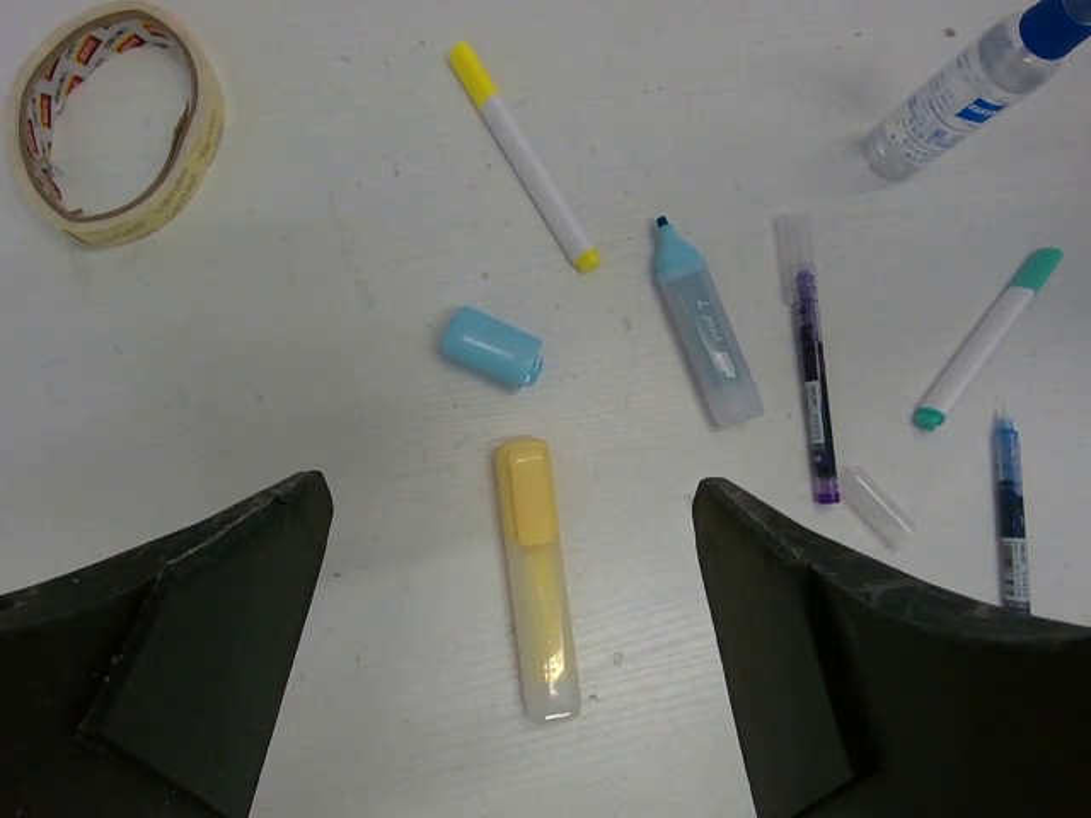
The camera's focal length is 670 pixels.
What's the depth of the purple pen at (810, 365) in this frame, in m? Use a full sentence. Looking through the camera, the purple pen at (810, 365) is about 0.317 m away.
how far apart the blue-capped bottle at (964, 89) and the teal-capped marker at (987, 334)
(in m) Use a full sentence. The distance from the blue-capped bottle to the teal-capped marker at (987, 334) is 0.123 m.
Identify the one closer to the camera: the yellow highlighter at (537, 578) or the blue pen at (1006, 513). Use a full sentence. Between the yellow highlighter at (537, 578) and the blue pen at (1006, 513), the one more in the foreground is the yellow highlighter.
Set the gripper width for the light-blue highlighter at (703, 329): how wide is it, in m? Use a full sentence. Side to side, the width of the light-blue highlighter at (703, 329) is about 0.025 m.
